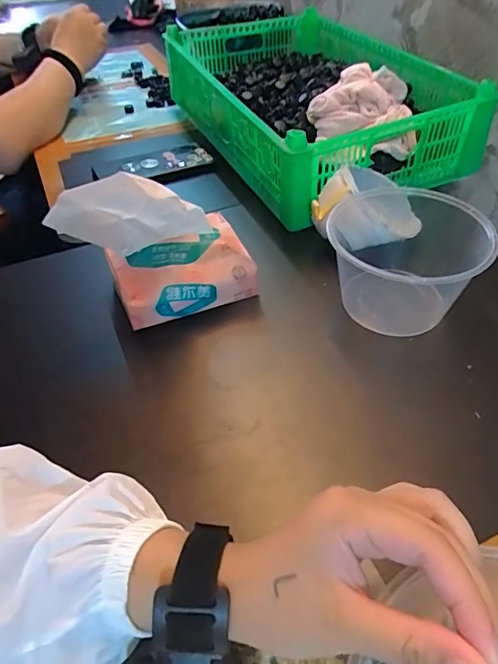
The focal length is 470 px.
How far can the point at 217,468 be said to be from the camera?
353 mm

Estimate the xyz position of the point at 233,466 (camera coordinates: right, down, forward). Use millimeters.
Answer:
(-11, 102, 353)

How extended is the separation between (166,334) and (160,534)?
0.788 ft

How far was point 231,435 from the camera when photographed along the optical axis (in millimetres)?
372

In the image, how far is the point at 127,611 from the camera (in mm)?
233

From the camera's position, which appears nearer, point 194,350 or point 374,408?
point 374,408

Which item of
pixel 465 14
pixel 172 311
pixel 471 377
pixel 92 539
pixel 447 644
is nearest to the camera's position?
pixel 447 644

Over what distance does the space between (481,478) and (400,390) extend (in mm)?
96

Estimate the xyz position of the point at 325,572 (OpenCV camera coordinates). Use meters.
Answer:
(0.033, 0.102, 0.194)

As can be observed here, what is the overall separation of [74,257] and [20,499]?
13.19 inches

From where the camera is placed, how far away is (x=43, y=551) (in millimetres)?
241

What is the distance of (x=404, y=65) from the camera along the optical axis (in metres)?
0.689

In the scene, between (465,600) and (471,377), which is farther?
(471,377)

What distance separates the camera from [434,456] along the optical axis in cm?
35.4

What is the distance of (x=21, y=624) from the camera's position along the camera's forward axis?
23.1 centimetres

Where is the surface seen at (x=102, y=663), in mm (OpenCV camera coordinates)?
(-77, 175, 242)

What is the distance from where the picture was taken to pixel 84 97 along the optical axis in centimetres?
86.8

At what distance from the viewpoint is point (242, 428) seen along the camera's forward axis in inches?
14.74

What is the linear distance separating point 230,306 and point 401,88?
0.397 m

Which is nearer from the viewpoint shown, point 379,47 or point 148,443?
point 148,443

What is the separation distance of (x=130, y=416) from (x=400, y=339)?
25.9 cm

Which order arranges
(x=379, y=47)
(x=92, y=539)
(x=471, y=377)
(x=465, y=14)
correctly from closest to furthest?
(x=92, y=539) → (x=471, y=377) → (x=465, y=14) → (x=379, y=47)

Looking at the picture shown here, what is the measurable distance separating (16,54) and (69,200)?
68.6 centimetres
